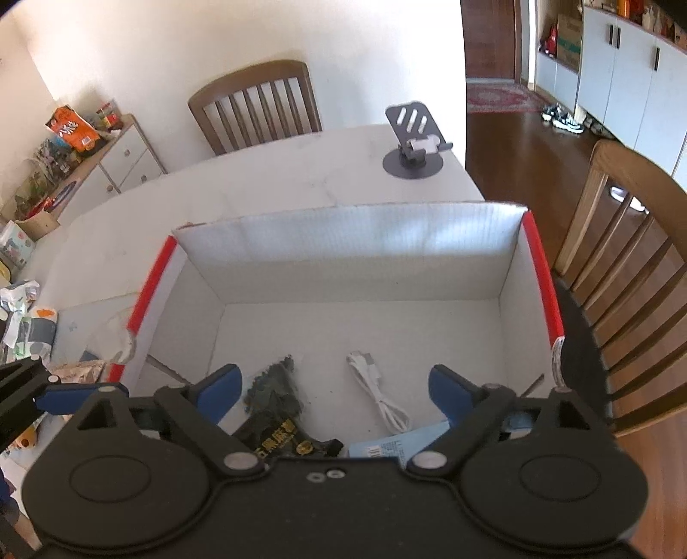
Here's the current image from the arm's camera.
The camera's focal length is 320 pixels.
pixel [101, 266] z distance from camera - 45.0 centimetres
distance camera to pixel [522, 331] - 19.1 centimetres
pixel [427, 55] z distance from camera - 86.5 centimetres
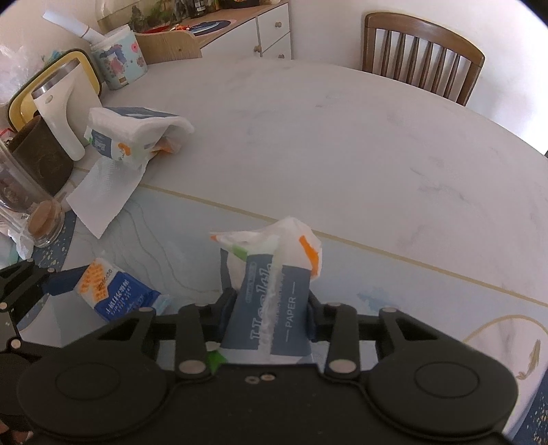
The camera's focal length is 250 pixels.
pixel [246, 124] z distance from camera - 28.2 centimetres
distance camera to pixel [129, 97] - 37.4 centimetres
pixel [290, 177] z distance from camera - 23.5 centimetres
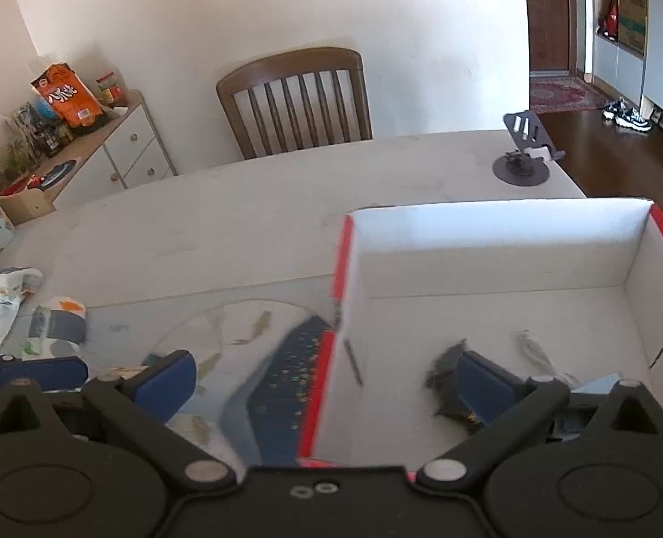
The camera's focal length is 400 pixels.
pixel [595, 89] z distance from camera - 224.3 centimetres
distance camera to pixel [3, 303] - 53.5 centimetres
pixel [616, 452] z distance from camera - 5.2 centimetres
